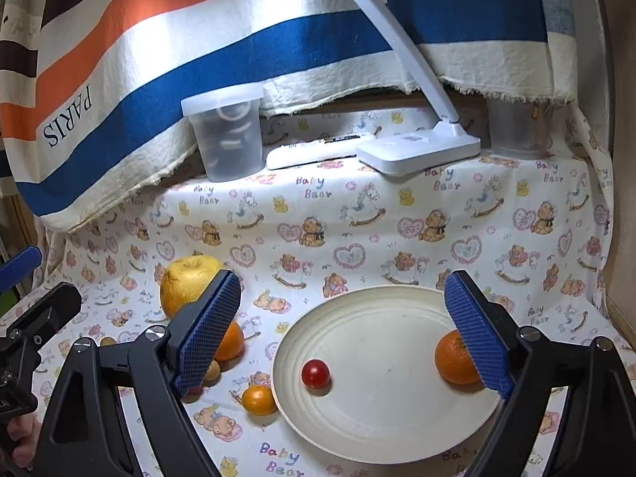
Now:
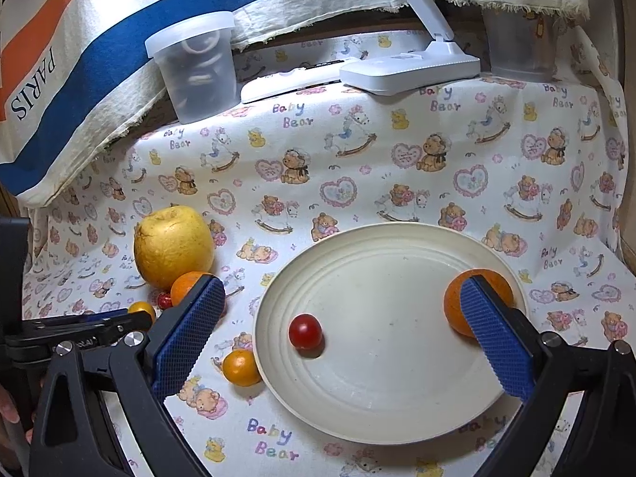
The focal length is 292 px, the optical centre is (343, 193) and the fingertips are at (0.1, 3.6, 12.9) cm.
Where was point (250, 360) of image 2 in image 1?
[267, 393]
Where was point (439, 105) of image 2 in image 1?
[441, 185]
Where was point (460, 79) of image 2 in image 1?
[461, 160]
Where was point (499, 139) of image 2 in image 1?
[493, 213]
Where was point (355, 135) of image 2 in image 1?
[367, 208]
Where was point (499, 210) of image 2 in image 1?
[490, 275]
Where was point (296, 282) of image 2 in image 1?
[309, 332]
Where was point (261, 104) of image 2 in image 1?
[286, 174]
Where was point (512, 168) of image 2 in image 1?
[504, 238]
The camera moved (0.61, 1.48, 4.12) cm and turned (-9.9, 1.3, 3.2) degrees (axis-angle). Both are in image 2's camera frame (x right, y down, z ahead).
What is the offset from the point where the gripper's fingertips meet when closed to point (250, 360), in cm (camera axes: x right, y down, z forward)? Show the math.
In image 1: (267, 393)
Lens distortion: too large to triangulate
Estimated depth ≈ 16.5 cm
Right of the camera ≈ -6.2 cm
Down from the camera ≈ 11.2 cm
From the fingertips = (right, down, depth) − fingertips = (-6.2, 11.2, 16.5) − (0.1, 3.6, 12.9) = (-6.3, 7.6, 3.6) cm
If I closed now, would that point be between the fingertips? no
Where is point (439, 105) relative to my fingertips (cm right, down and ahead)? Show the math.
In image 1: (441, 185)
Lens distortion: too large to triangulate
Estimated depth ≈ 23.8 cm
Right of the camera ≈ 8.4 cm
Down from the camera ≈ -7.7 cm
From the fingertips = (right, down, depth) − fingertips = (8.4, -7.7, 23.8) − (0.1, 3.6, 12.9) = (8.3, -11.3, 10.9) cm
If I closed now, would that point be between the fingertips? no
